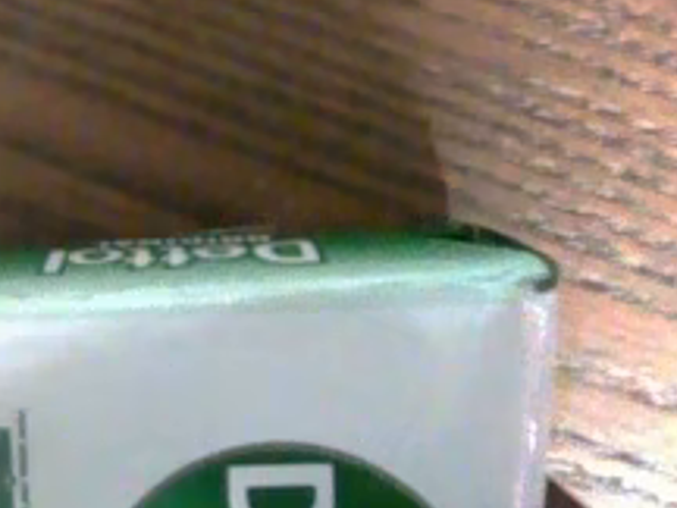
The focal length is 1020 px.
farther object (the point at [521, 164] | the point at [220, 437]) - the point at [521, 164]
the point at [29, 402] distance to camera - 0.067 m
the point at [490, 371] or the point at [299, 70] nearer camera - the point at [490, 371]
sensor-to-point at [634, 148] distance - 0.100 m
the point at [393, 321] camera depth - 0.070 m
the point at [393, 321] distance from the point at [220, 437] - 0.014 m
